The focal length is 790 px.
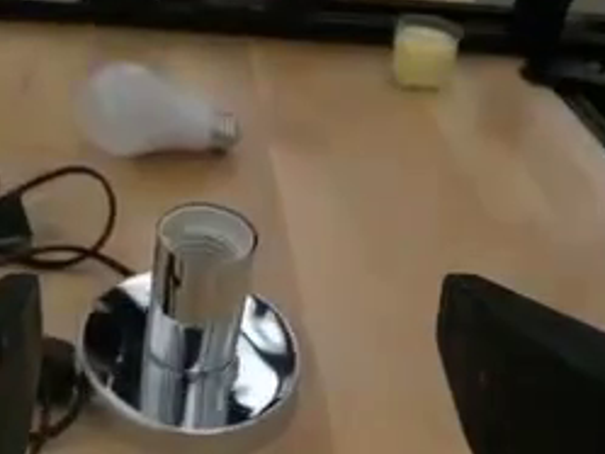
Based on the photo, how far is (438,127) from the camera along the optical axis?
58.6 centimetres

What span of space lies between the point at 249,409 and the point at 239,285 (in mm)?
54

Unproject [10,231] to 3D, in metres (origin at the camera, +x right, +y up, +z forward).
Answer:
(-0.154, -0.003, 0.399)

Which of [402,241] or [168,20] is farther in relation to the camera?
[168,20]

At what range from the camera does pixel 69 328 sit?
0.363 m

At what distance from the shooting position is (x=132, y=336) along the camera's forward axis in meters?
0.342

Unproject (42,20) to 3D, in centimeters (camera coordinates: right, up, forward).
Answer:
(-21.9, 17.4, 63.0)

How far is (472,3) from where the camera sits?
75.7 cm

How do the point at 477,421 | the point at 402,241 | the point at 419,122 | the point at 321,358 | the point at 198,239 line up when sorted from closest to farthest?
the point at 477,421 → the point at 198,239 → the point at 321,358 → the point at 402,241 → the point at 419,122

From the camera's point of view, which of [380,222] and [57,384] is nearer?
[57,384]

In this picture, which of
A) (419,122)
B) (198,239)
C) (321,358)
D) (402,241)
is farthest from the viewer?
(419,122)

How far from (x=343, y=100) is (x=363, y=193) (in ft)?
0.405

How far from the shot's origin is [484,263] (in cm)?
46.3

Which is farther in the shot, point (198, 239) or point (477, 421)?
point (198, 239)

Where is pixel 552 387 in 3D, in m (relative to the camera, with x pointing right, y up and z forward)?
(0.025, -0.016, 0.088)

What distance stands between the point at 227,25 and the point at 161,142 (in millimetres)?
217

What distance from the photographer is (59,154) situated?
47.8 cm

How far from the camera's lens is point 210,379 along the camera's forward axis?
32.9 centimetres

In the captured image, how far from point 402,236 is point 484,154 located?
12.9 cm

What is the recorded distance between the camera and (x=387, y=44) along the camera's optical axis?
2.269 feet

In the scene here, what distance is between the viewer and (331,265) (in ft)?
1.435

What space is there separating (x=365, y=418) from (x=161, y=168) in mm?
211

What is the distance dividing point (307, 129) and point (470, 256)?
5.92 inches
